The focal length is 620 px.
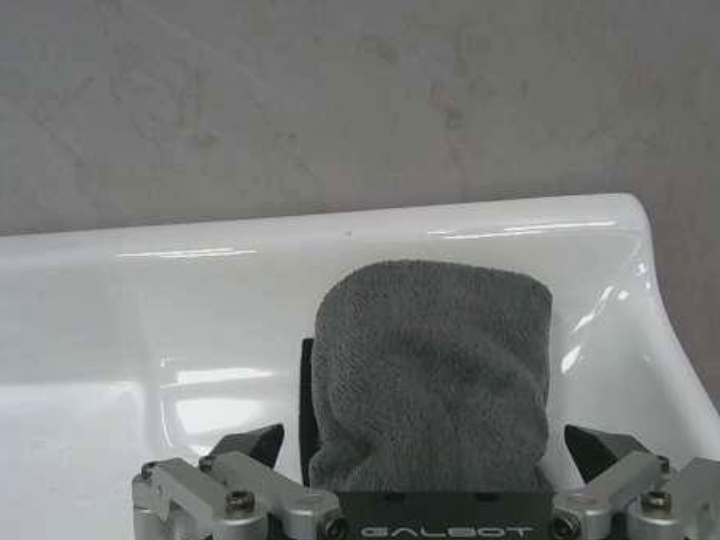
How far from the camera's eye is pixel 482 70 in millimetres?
241

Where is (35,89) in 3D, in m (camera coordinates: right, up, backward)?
(-0.121, 0.067, -0.240)

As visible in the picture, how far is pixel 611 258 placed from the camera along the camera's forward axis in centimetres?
25.6

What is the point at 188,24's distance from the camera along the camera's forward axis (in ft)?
0.751

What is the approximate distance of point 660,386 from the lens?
220 mm

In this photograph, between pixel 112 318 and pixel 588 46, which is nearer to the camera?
pixel 588 46

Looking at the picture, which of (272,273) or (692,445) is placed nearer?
(692,445)

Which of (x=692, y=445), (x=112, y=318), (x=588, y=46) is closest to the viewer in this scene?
(x=692, y=445)

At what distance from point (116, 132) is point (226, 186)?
47mm

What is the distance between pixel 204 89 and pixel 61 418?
16.5 centimetres

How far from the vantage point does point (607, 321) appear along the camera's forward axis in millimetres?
254

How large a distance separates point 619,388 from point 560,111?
0.114 metres

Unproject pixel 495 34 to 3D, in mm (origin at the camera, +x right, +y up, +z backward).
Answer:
(51, 88, -233)

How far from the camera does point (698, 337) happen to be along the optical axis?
0.331 m

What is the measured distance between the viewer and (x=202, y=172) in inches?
10.45

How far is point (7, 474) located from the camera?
0.271 metres
